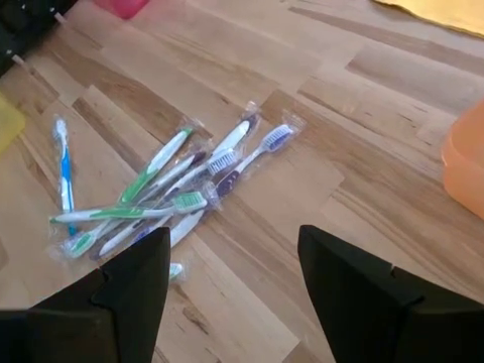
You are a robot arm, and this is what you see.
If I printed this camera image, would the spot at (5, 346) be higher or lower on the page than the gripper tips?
Lower.
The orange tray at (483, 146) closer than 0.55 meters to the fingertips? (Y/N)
Y.
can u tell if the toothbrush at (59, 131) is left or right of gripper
Left.
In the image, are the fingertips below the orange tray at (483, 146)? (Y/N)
Y.
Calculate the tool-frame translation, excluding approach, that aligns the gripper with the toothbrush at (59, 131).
Left 0.219 meters; down 0.039 meters.
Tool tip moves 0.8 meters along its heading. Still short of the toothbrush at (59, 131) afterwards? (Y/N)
N.
